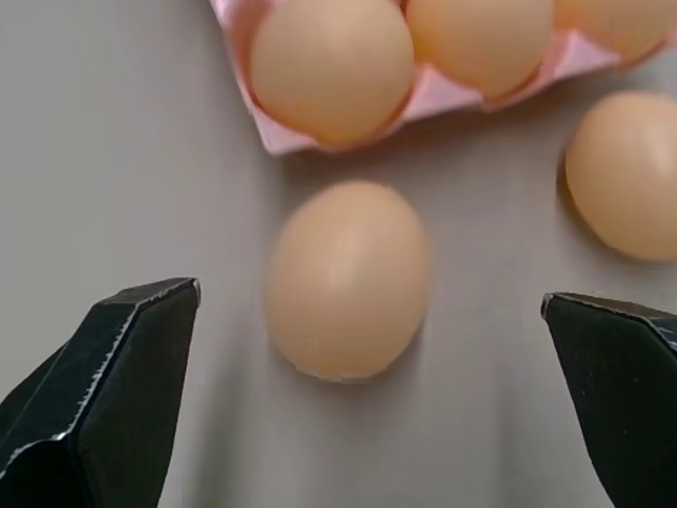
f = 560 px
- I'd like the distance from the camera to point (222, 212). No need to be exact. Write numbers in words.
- fifteen centimetres
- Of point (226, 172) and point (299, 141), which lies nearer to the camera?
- point (299, 141)
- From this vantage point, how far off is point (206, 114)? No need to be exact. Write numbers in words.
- sixteen centimetres
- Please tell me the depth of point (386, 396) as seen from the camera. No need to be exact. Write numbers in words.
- fourteen centimetres
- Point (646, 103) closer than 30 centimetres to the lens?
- yes
